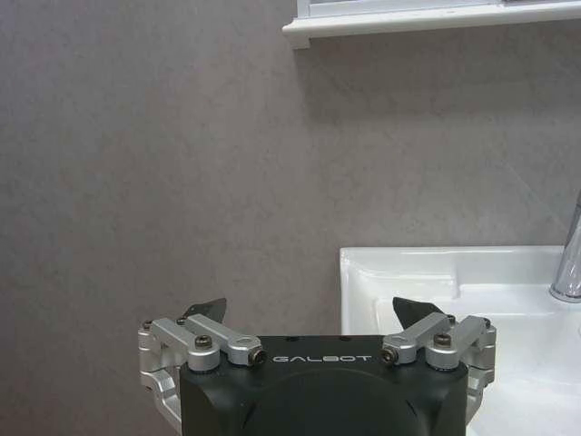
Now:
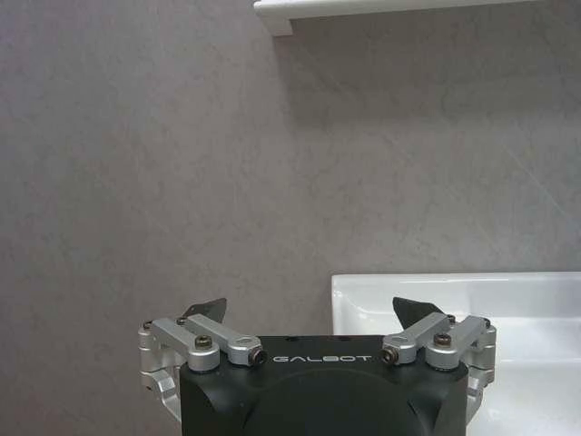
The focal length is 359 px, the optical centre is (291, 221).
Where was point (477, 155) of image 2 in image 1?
[461, 147]
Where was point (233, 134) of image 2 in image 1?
[260, 129]
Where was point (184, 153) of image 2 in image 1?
[219, 144]
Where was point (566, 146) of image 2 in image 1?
[535, 140]
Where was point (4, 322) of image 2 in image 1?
[61, 288]
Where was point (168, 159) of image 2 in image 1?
[205, 149]
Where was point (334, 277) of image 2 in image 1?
[342, 249]
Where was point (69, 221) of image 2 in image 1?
[120, 201]
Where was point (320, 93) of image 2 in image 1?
[332, 95]
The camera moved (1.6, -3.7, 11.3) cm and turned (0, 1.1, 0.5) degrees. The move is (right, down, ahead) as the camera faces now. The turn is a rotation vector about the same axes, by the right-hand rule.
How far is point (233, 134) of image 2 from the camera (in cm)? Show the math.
In image 1: (260, 129)
Lens distortion: small
Corrected for the turn = (260, 129) rotated by (0, -1.1, -0.5) degrees = (252, 129)
Parallax in x = 252 - 233 = 19 px
Pixels from centre = 252 - 291 = -39 px
Depth = (focal length × move right - pixels from centre × move ahead) / parallax = (359 × 1.6 - (-39) × 11.3) / 19 = (574.4 - (-440.7)) / 19 = 1015.1 / 19 = 53.4 cm
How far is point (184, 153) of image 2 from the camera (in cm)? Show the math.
In image 1: (219, 144)
Lens distortion: small
Corrected for the turn = (219, 144) rotated by (0, -1.1, -0.5) degrees = (211, 144)
Parallax in x = 211 - 184 = 27 px
Pixels from centre = 211 - 291 = -80 px
Depth = (focal length × move right - pixels from centre × move ahead) / parallax = (359 × 1.6 - (-80) × 11.3) / 27 = (574.4 - (-904)) / 27 = 1478.4 / 27 = 54.8 cm
